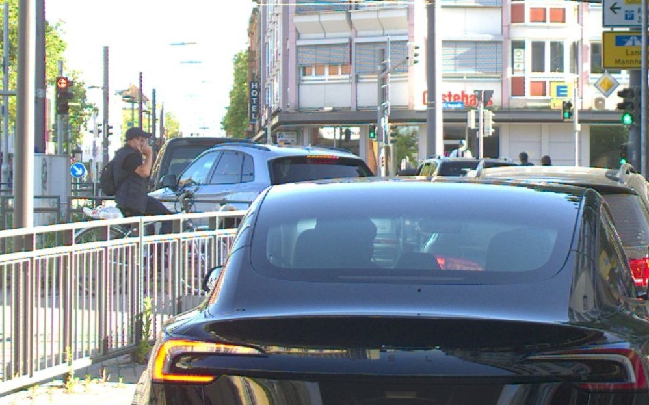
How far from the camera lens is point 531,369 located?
263 inches

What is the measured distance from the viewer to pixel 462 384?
6.61 meters

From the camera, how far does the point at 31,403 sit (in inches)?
486

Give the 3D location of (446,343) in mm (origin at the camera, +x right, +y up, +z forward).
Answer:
(364, -418, 6635)

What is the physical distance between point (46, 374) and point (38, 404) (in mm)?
200

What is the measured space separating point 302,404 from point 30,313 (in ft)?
19.1

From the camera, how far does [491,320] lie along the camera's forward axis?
6.64 metres

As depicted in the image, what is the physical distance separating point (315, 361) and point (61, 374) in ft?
19.9

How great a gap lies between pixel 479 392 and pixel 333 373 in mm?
437

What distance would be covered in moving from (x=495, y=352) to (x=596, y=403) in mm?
337

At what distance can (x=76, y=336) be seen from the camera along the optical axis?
12.9 m

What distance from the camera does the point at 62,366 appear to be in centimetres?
1267

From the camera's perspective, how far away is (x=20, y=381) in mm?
12328

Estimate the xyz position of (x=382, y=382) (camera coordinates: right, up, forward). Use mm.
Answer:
(171, -532, 6614)

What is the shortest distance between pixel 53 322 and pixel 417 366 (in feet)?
20.5

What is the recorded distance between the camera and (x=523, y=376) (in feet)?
21.8

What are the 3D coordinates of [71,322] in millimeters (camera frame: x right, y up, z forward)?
(-1468, -692, 12920)

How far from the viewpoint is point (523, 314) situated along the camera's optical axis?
673 cm
